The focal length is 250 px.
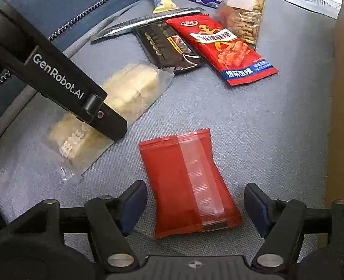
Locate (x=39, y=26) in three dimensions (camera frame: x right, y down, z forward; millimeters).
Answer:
(-168, -137, 262)

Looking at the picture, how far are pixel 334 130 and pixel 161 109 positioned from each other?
152mm

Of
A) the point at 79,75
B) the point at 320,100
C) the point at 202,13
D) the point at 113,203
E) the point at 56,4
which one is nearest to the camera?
the point at 113,203

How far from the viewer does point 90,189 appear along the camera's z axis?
188mm

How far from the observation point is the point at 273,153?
0.601ft

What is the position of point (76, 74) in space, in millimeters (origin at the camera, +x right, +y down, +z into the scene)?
(-55, -37, 135)

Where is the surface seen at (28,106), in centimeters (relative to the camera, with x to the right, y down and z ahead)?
(-16.4, -3.6, 25.3)

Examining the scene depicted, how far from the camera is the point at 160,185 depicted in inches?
5.90

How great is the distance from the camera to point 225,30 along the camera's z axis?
279 millimetres

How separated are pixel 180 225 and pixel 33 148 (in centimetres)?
16.2

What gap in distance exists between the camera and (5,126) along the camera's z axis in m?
0.23

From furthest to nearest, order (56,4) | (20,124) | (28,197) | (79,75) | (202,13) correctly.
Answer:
(202,13) > (56,4) > (20,124) > (28,197) > (79,75)

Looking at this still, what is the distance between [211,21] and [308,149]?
0.668 feet

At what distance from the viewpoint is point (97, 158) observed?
204 mm

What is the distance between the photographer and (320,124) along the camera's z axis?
0.19m

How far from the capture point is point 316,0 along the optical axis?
34.0 centimetres

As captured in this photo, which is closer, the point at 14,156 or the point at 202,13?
the point at 14,156

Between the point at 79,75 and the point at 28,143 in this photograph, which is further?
the point at 28,143

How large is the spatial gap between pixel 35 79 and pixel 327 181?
7.98 inches

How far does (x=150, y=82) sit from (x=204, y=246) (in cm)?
14.4

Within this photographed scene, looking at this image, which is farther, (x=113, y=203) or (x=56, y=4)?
(x=56, y=4)

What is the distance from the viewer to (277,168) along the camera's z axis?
0.578 feet

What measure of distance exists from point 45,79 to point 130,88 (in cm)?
10.1
